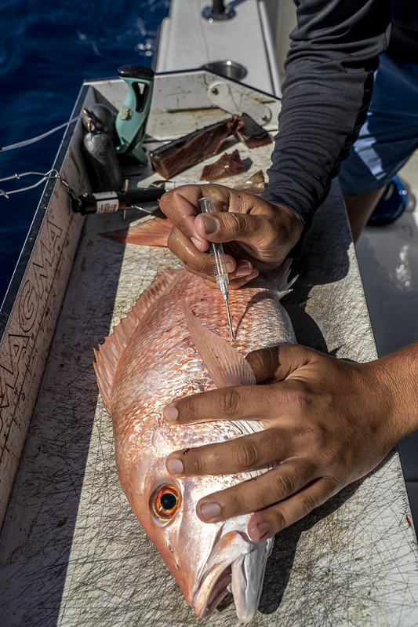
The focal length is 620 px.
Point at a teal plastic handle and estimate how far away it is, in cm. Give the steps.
Location: (134, 111)
Edge pixels: (131, 154), (138, 65)
Apparent size = √((138 − 131)² + (154 − 65)²) = 89 px
Physical size ≈ 12.0 cm
Depth = focal length × physical size ÷ apparent size = 620 × 12.0 ÷ 89 = 83.6 cm
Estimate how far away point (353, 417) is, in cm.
51.3
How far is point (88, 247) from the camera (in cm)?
80.1
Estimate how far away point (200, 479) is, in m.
0.486
